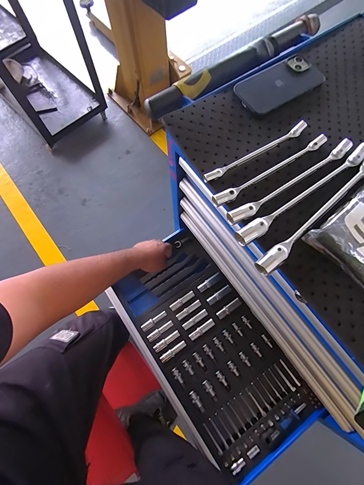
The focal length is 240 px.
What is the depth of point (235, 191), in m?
0.347
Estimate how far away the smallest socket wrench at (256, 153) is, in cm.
36.4
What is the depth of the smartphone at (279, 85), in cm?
40.7
